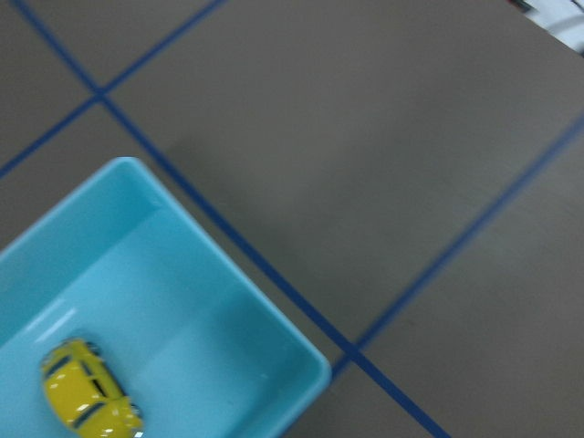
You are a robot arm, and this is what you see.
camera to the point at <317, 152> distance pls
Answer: roughly 17.0 in
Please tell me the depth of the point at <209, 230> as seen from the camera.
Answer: roughly 16.5 in
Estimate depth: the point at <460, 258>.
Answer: roughly 15.7 in
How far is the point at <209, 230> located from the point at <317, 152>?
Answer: roughly 5.3 in
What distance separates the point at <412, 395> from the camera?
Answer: roughly 14.7 in
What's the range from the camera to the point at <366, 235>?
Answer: roughly 16.1 in
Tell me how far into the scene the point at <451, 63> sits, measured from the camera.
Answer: roughly 17.7 in
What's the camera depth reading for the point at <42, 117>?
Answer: roughly 18.2 in
